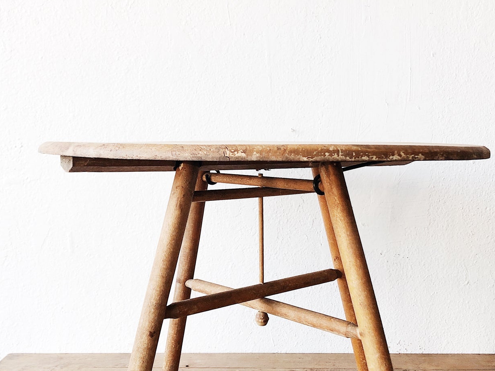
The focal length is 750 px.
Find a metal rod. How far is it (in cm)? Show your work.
Pixel: (261, 314)
Edge pixels: (260, 173), (261, 326)
Span in the image = √((261 − 260)² + (326 − 173)²) = 153 px
Physical span ≈ 23.4 cm
Distance from the camera = focal length × physical span / span in the image = 750 × 23.4 / 153 = 114.7 cm
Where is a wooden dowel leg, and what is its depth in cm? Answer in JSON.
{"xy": [376, 350], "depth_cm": 85.2}
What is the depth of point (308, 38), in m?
1.30
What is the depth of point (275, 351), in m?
1.39
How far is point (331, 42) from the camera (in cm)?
130.0
